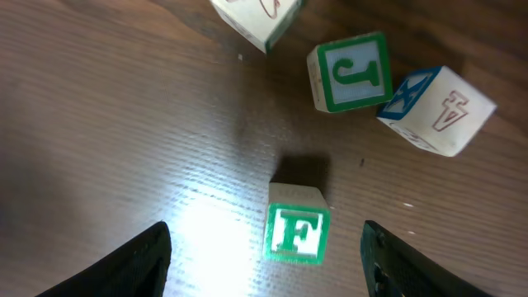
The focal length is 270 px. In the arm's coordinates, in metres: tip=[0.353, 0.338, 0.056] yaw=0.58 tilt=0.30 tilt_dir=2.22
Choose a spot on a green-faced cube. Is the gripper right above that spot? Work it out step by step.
Green-faced cube: pixel (349, 68)
Spot straight below the gripper: (263, 213)
Offset right in the image ≈ 0.037 m
Offset up in the image ≈ 0.065 m
Image right, in the arm's axes = (cos(yaw), sin(yaw)) = (cos(0.58), sin(0.58)) = (0.836, 0.548)
Image up, in the arm's axes = (-sin(yaw), cos(yaw)) = (-0.548, 0.836)
Move = offset right × image right + offset up × image up = 0.037 × (0.836, 0.548) + 0.065 × (-0.548, 0.836) = (-0.005, 0.075) m
Target = tip + move = (0.353, 0.338) + (-0.005, 0.075) = (0.348, 0.413) m
Length of the move = √((-0.005)² + 0.075²) = 0.075 m
Lined up (within 0.02 m)? 0.075 ≥ 0.02, so no
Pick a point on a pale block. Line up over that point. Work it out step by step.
Pale block: pixel (437, 111)
Spot straight below the gripper: (263, 213)
Offset right in the image ≈ 0.077 m
Offset up in the image ≈ 0.048 m
Image right, in the arm's axes = (cos(yaw), sin(yaw)) = (cos(0.58), sin(0.58)) = (0.836, 0.548)
Image up, in the arm's axes = (-sin(yaw), cos(yaw)) = (-0.548, 0.836)
Move = offset right × image right + offset up × image up = 0.077 × (0.836, 0.548) + 0.048 × (-0.548, 0.836) = (0.038, 0.082) m
Target = tip + move = (0.353, 0.338) + (0.038, 0.082) = (0.391, 0.420) m
Length of the move = √(0.038² + 0.082²) = 0.090 m
Lined up before the move (within 0.02 m)? 0.090 ≥ 0.02, so no
